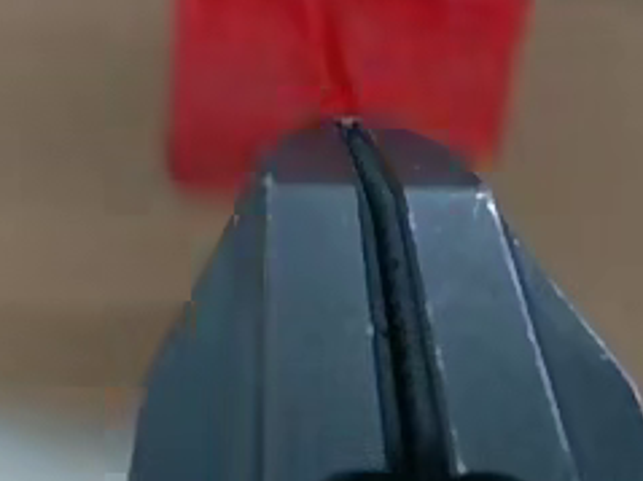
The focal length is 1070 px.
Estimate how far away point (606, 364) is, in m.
0.07
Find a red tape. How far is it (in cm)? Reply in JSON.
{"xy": [310, 17], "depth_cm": 11.3}
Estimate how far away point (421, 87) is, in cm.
11.7
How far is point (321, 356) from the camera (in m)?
0.06
